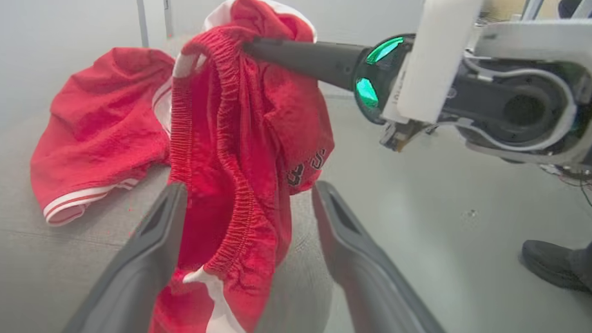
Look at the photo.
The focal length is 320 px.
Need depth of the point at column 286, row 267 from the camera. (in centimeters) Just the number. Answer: 33.8
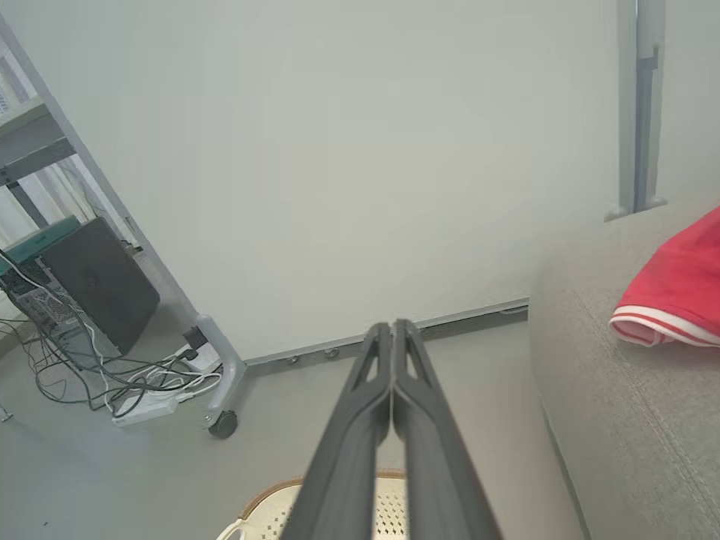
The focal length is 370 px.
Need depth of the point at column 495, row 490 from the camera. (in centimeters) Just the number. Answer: 53.8
